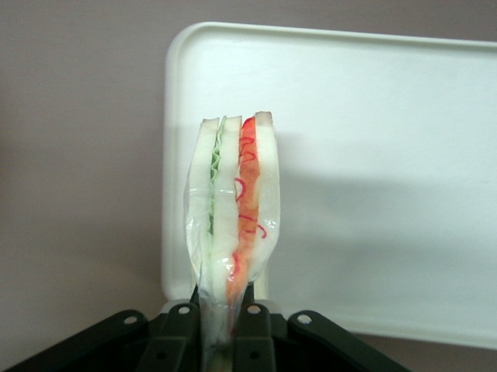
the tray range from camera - 256 millimetres
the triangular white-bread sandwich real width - 42 millimetres
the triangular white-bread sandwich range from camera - 140 millimetres
